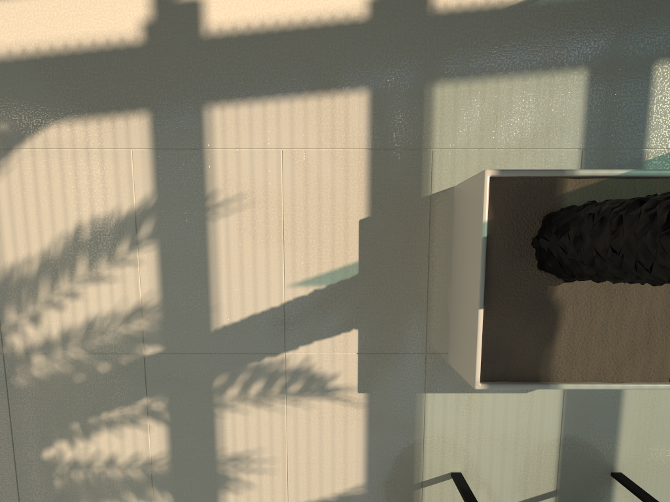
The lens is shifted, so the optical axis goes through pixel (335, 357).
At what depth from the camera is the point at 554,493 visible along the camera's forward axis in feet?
11.4

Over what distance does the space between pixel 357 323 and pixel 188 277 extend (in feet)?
3.27

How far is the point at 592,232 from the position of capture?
2.02 meters

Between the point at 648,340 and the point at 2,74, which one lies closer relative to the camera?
the point at 648,340

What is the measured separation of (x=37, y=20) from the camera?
9.83 feet

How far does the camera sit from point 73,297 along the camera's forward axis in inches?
128

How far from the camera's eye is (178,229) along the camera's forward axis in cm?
319

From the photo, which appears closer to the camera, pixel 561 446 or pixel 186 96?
pixel 186 96

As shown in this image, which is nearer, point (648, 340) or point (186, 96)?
point (648, 340)

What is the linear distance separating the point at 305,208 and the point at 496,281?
116cm

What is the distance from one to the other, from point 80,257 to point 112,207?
1.13 feet

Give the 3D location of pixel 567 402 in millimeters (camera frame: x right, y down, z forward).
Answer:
(1377, 272, 3376)

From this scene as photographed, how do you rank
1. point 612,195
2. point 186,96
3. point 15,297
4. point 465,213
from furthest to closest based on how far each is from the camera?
point 15,297 → point 186,96 → point 465,213 → point 612,195

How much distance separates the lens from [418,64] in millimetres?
3035

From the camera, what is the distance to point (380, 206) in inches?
125

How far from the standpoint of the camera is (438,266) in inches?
127

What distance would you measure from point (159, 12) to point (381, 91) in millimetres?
1230

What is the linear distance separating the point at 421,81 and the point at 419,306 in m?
1.21

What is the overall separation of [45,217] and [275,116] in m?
1.39

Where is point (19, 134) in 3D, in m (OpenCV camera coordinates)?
(-1.71, -1.21, 3.10)

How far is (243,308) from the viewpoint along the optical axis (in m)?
3.27

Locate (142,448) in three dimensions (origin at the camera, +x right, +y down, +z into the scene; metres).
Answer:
(-1.15, 0.55, 3.43)

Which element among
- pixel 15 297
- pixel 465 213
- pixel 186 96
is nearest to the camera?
pixel 465 213
